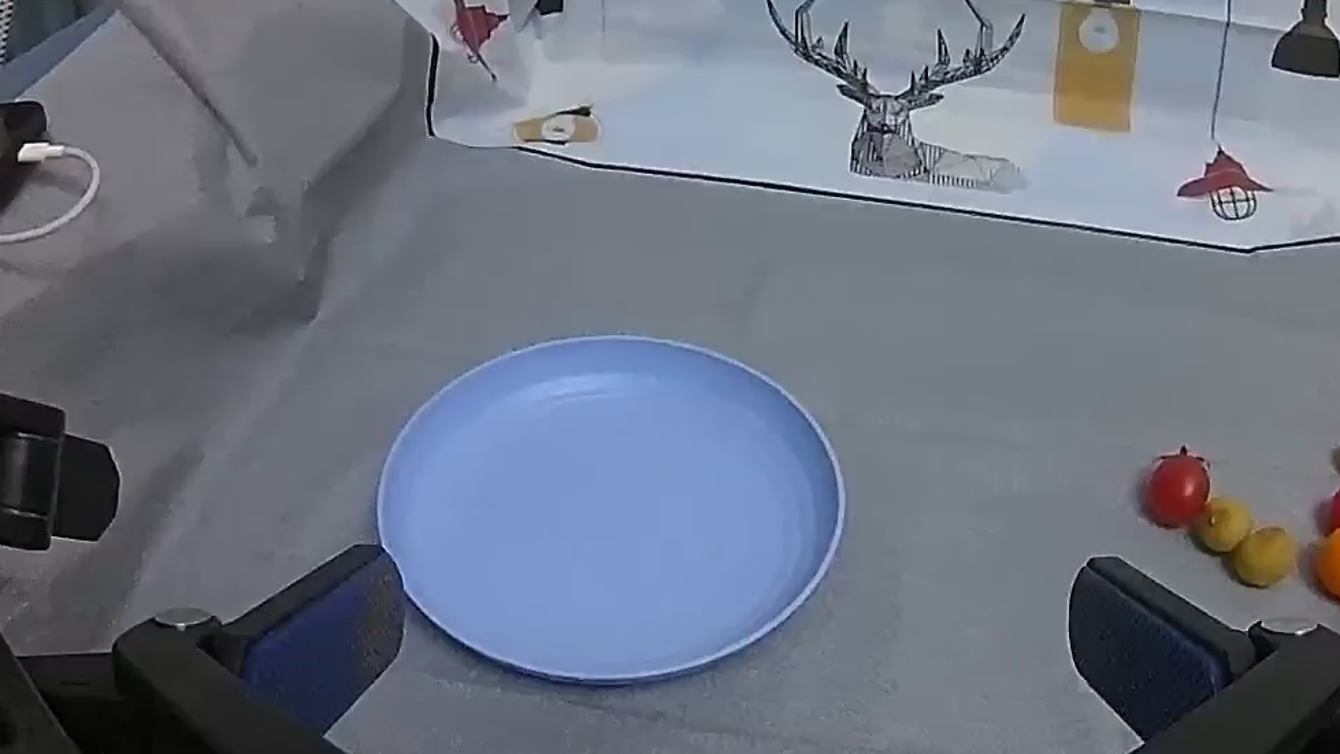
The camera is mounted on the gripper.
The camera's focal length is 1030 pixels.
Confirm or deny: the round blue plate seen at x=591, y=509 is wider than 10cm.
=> Yes.
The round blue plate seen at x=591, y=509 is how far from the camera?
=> ~43.0cm.
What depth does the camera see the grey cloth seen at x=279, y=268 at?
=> ~49.0cm.
